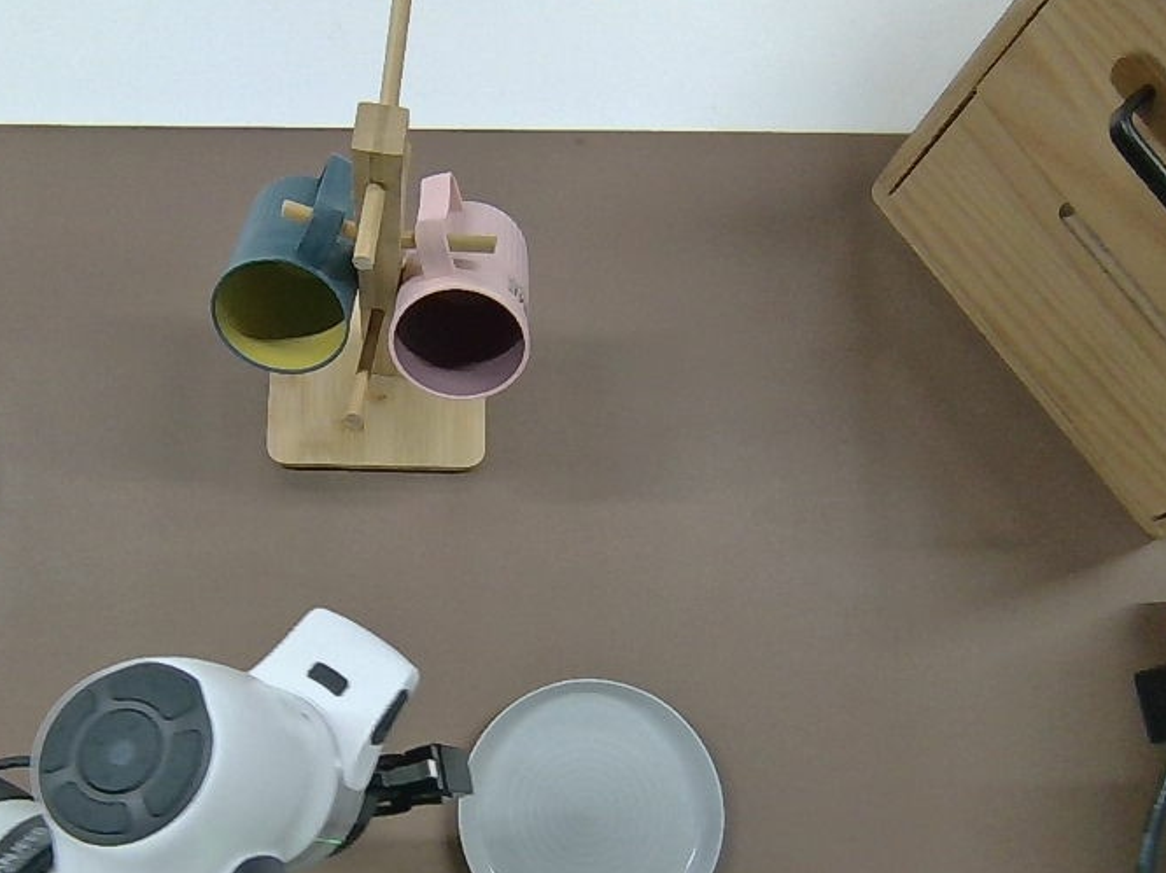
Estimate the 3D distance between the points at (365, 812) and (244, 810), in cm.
17.7
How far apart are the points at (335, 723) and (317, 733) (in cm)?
2.2
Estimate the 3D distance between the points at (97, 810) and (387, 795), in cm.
25.4
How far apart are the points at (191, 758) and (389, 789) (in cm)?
24.3
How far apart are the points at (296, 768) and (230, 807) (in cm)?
5.6
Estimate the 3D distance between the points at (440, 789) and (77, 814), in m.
0.27
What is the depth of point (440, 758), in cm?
66.8
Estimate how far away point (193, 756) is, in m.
0.43
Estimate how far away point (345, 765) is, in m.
0.56
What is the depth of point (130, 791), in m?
0.43
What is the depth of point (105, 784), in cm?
43.4
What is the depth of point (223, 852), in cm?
46.2
